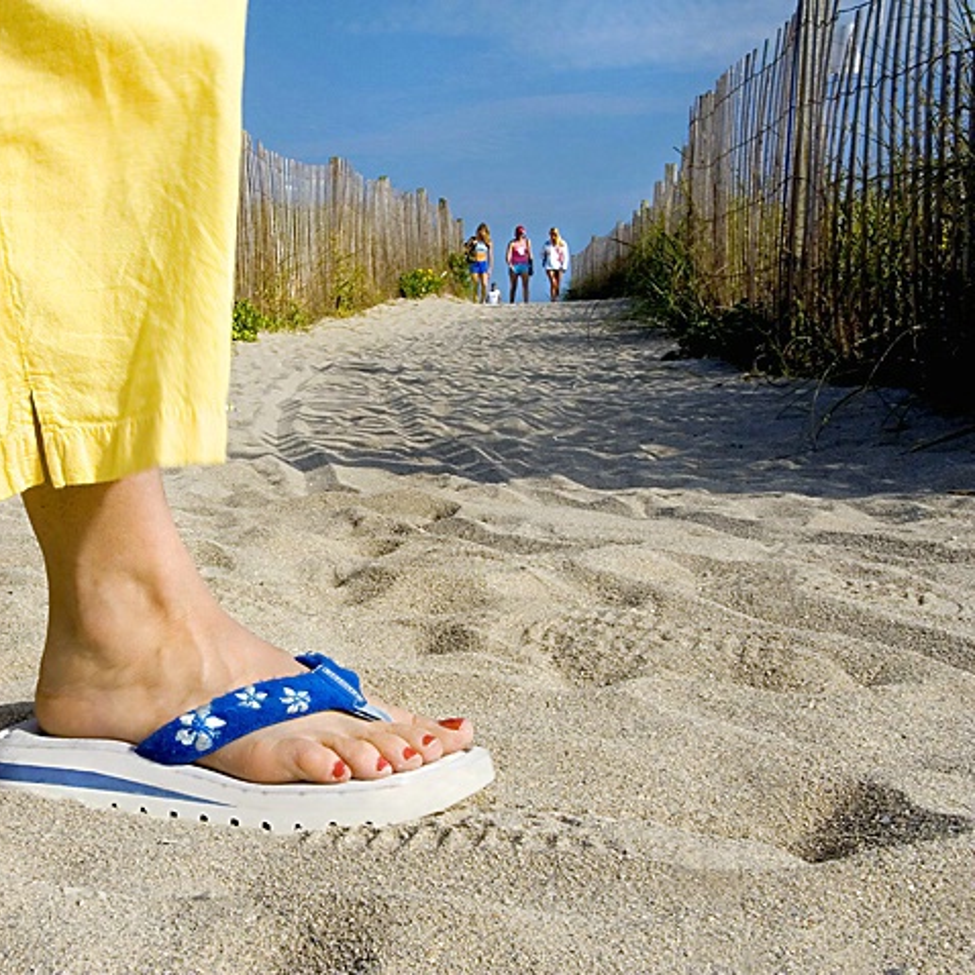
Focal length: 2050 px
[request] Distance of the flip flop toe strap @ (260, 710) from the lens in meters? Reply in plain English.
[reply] In camera coordinates, the flip flop toe strap @ (260, 710) has a depth of 1.094 m.
